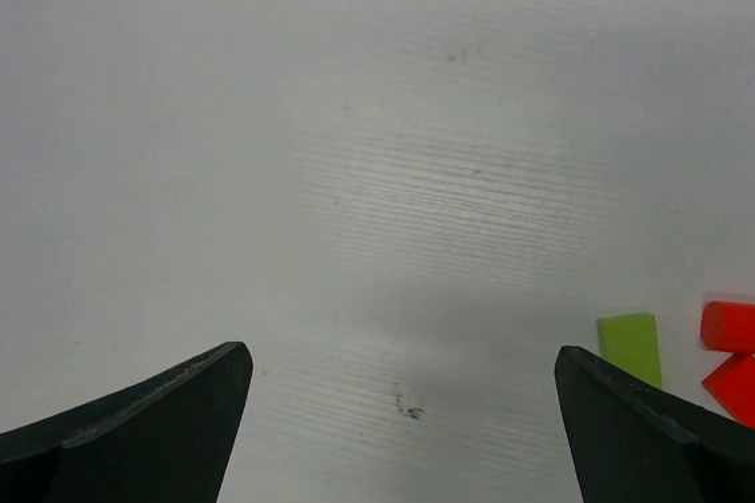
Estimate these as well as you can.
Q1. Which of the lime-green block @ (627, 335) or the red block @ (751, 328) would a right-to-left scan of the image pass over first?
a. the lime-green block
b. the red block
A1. b.

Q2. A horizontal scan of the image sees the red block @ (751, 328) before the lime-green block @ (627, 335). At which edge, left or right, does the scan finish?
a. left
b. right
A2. a.

